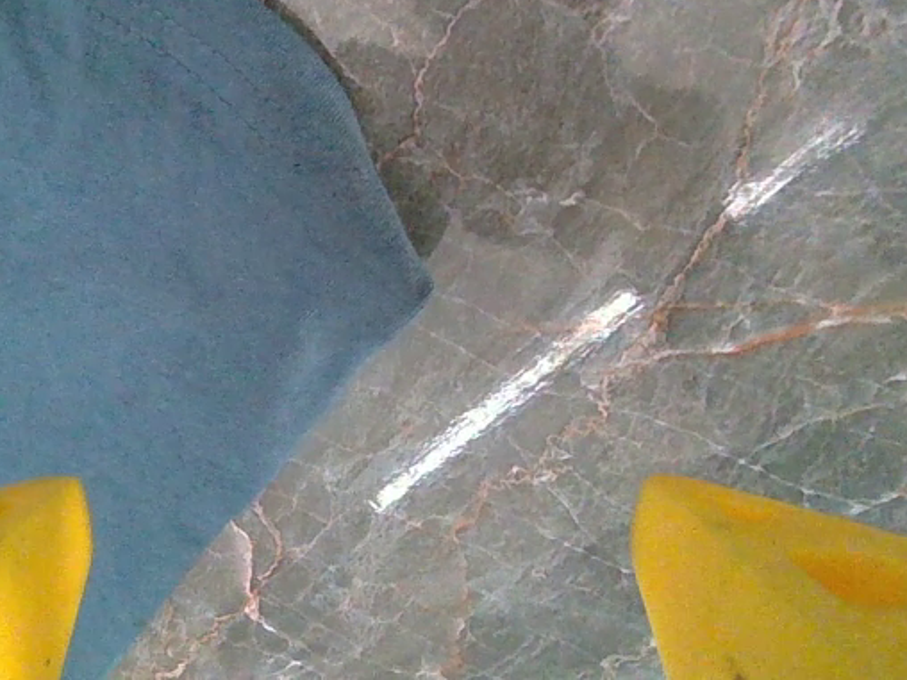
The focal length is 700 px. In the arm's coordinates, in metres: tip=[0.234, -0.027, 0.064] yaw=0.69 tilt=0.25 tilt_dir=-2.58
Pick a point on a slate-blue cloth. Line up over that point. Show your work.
Slate-blue cloth: at (93, 243)
Going straight down, the gripper lands at: (424, 319)
Error right in the image ≈ -0.070 m
Error up in the image ≈ 0.011 m
Image right, in the arm's axes = (cos(yaw), sin(yaw)) = (cos(0.69), sin(0.69)) = (0.771, 0.637)
Image up, in the arm's axes = (-sin(yaw), cos(yaw)) = (-0.637, 0.771)
Move = error right × image right + error up × image up = -0.070 × (0.771, 0.637) + 0.011 × (-0.637, 0.771) = (-0.061, -0.036) m
Goal = tip + move = (0.234, -0.027) + (-0.061, -0.036) = (0.173, -0.063) m
Distance to move = √((-0.061)² + (-0.036)²) = 0.071 m
Lined up before moving (within 0.02 m)? 0.071 ≥ 0.02, so no
